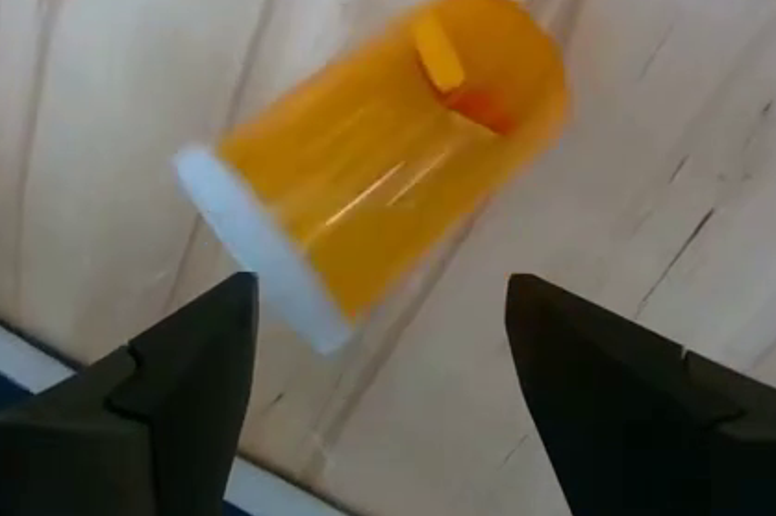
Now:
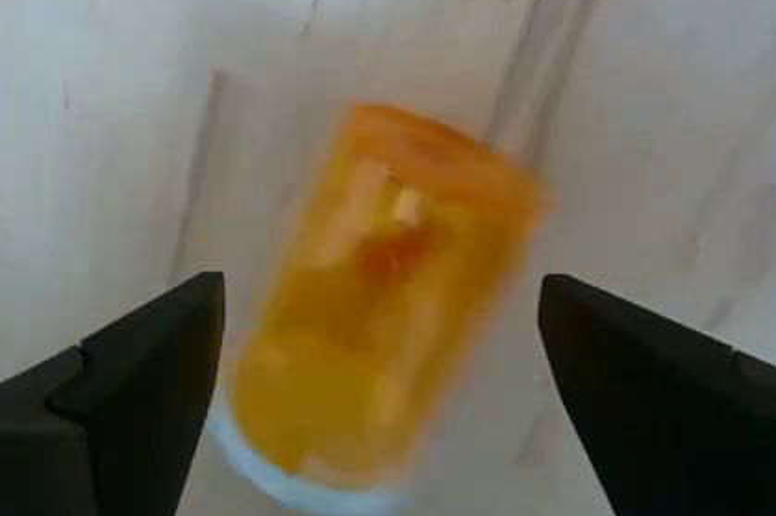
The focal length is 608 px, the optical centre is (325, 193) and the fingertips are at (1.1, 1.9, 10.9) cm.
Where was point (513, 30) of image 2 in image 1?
out of view
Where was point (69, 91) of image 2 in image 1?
out of view
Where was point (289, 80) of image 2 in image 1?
out of view
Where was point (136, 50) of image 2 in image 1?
out of view
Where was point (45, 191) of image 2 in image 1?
[121, 56]
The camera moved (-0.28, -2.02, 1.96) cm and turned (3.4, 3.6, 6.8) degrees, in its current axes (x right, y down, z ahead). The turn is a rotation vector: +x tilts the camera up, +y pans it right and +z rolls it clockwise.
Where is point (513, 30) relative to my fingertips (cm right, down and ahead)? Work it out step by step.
In image 1: out of view, so can't triangulate
Depth: about 11.1 cm
Right of the camera = (x - centre x) * depth / focal length = (513 - 325) * 11.1 / 608 = 3.4 cm
Down from the camera = (y - centre y) * depth / focal length = (30 - 193) * 11.1 / 608 = -3.0 cm
From the fingertips = (right, down, depth) - fingertips = (3.4, -3.0, 11.1) - (1.1, 1.9, 10.9) = (2.3, -4.9, 0.2) cm
Between the fingers? no
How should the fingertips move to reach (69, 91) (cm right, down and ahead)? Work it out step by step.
In image 1: out of view, so can't triangulate
Depth: about 13.6 cm
Right of the camera = (x - centre x) * depth / focal length = (69 - 325) * 13.6 / 608 = -5.7 cm
Down from the camera = (y - centre y) * depth / focal length = (91 - 193) * 13.6 / 608 = -2.3 cm
From the fingertips = (right, down, depth) - fingertips = (-5.7, -2.3, 13.6) - (1.1, 1.9, 10.9) = (-6.8, -4.2, 2.7) cm
Between the fingers? no
